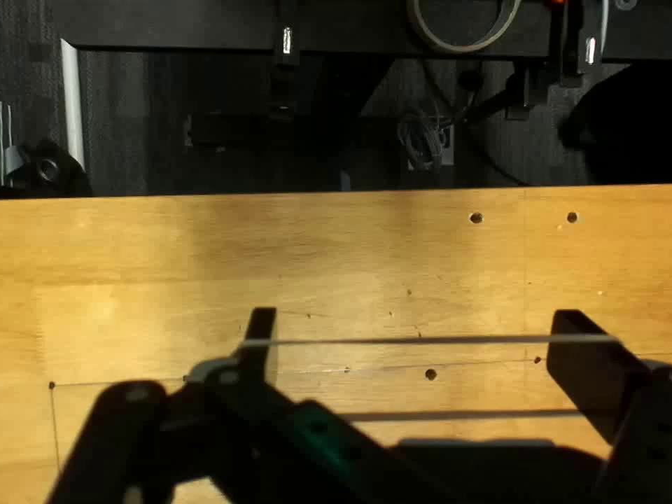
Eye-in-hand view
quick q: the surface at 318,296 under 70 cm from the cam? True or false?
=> true
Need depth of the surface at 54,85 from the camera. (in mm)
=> about 1069 mm
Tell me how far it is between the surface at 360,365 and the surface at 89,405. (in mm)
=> about 216 mm
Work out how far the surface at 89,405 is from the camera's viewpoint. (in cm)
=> about 39 cm
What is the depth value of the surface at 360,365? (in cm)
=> about 42 cm
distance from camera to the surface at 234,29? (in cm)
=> about 39 cm
